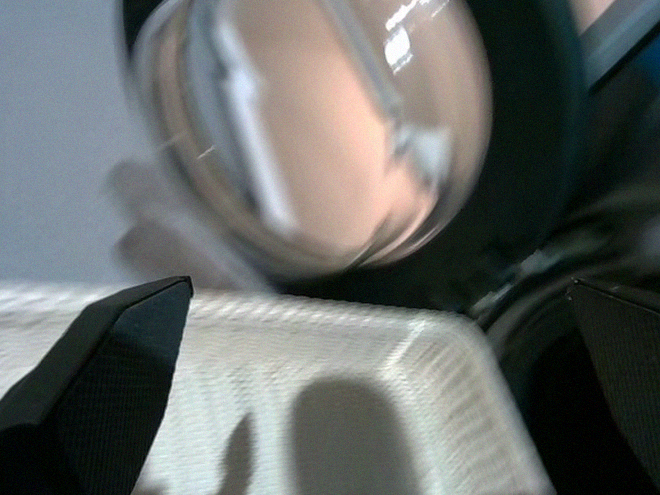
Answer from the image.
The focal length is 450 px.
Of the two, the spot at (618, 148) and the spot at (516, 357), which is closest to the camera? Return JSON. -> {"answer": "spot at (618, 148)"}
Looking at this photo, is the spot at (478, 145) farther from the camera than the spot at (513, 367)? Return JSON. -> {"answer": false}
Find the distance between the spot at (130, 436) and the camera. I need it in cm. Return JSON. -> {"answer_cm": 7.9}
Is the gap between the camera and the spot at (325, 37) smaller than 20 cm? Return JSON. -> {"answer": false}
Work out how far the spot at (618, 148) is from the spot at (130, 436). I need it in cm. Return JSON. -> {"answer_cm": 34.7}
